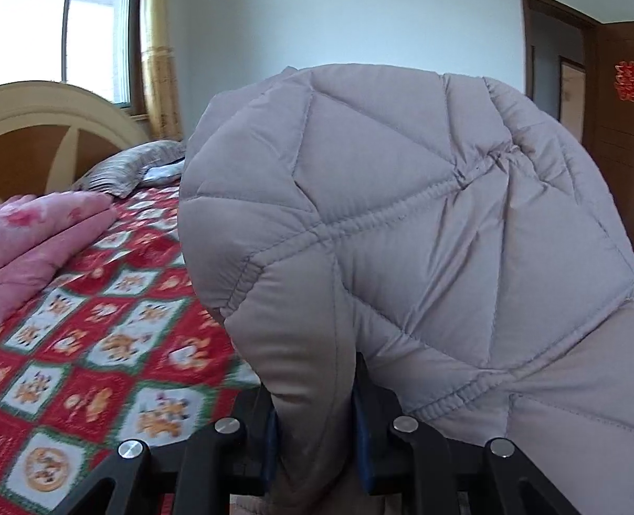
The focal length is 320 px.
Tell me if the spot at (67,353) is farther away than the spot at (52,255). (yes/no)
No.
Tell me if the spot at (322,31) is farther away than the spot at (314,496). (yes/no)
Yes.
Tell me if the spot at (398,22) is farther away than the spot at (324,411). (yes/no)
Yes.
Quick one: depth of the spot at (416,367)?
Roughly 9.7 centimetres.
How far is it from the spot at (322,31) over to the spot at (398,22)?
Roughly 53.1 centimetres.
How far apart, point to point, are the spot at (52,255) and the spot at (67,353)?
Roughly 30.5 centimetres.
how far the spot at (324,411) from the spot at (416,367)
Roughly 3.4 centimetres.
